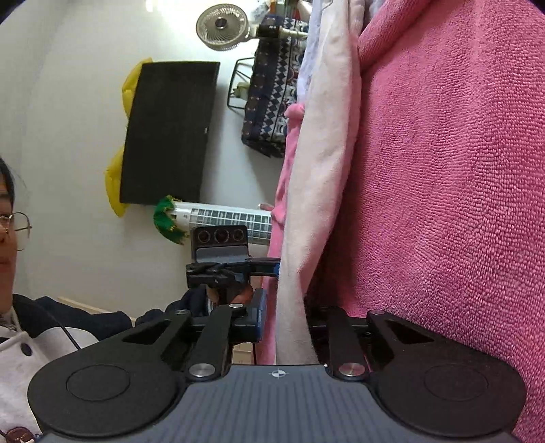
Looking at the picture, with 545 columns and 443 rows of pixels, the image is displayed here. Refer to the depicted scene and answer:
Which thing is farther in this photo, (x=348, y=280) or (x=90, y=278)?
(x=90, y=278)

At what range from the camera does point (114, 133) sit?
1266mm

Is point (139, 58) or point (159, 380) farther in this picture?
point (139, 58)

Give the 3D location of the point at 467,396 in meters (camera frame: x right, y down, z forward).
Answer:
(0.044, 0.038, 0.038)

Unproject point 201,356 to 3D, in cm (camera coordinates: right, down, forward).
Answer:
(-2.1, 3.3, 6.1)

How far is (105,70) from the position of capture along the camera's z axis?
1.180m

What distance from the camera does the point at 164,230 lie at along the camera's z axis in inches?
46.77

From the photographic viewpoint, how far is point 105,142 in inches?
49.84

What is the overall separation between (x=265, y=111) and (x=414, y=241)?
1228mm

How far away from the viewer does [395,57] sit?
107 millimetres

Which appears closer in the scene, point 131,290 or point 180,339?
point 180,339

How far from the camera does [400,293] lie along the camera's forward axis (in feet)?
0.325

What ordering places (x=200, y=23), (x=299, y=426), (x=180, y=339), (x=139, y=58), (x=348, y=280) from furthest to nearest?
(x=139, y=58) > (x=200, y=23) > (x=348, y=280) > (x=180, y=339) > (x=299, y=426)

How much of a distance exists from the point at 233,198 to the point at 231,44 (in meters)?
0.860

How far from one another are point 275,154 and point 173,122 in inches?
24.20

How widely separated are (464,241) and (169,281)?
1580 mm

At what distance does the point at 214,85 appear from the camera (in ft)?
4.084

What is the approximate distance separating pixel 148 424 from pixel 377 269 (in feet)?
0.382

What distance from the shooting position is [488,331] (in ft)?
0.165

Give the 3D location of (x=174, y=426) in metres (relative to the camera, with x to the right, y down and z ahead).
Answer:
(-0.021, 0.038, 0.037)

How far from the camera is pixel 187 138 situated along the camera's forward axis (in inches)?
50.18

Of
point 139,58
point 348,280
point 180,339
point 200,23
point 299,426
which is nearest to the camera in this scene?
point 299,426

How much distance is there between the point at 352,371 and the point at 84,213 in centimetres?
181.1
